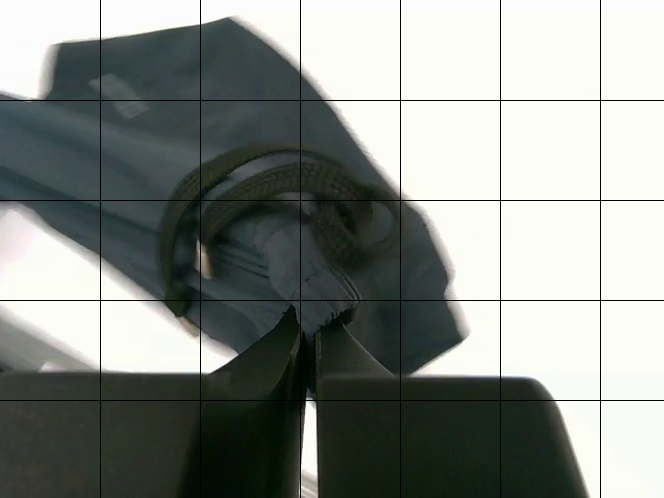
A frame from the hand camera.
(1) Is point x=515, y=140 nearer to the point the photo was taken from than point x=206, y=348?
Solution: Yes
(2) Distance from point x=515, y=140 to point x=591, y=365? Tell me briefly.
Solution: ~19.0 cm
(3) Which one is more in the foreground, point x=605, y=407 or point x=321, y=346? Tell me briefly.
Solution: Pretty sure it's point x=321, y=346.
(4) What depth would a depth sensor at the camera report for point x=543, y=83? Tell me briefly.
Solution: It's roughly 31.6 cm from the lens.
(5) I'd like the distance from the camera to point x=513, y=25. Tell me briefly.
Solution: Depth: 31.8 cm.
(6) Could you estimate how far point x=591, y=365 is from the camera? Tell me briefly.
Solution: It's 32.3 cm away.
